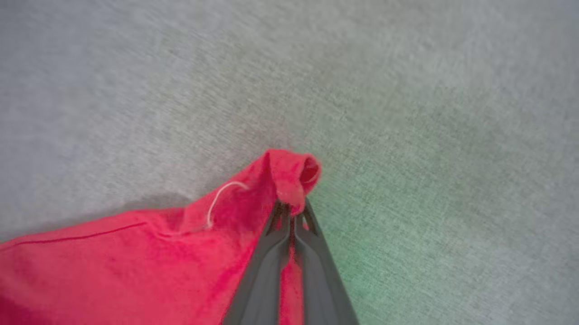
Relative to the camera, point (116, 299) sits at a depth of 12.8 centimetres.
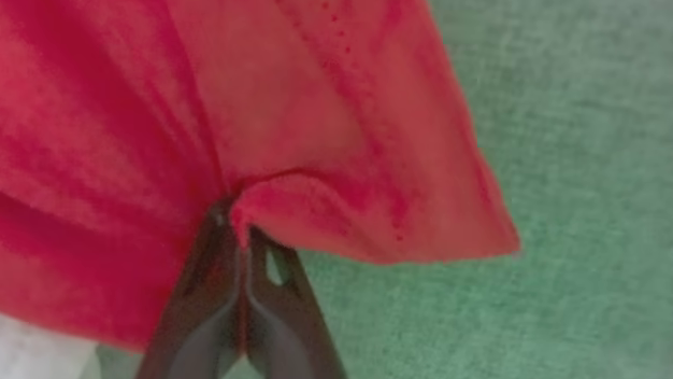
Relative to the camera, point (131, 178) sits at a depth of 8.3 centimetres.
